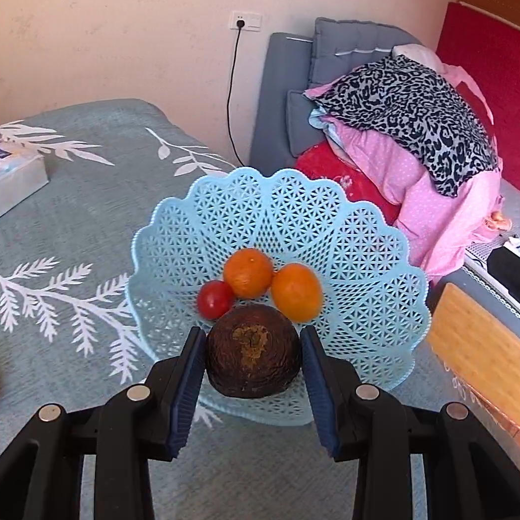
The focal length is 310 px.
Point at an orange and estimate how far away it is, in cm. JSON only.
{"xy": [249, 270], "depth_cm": 22.7}
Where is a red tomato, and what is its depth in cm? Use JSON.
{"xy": [215, 297], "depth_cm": 21.7}
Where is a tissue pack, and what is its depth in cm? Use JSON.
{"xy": [13, 182], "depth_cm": 25.7}
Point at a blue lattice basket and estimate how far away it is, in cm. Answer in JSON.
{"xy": [373, 319], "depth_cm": 22.7}
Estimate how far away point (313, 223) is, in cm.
28.4
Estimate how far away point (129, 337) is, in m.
0.208
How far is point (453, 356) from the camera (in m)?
0.768
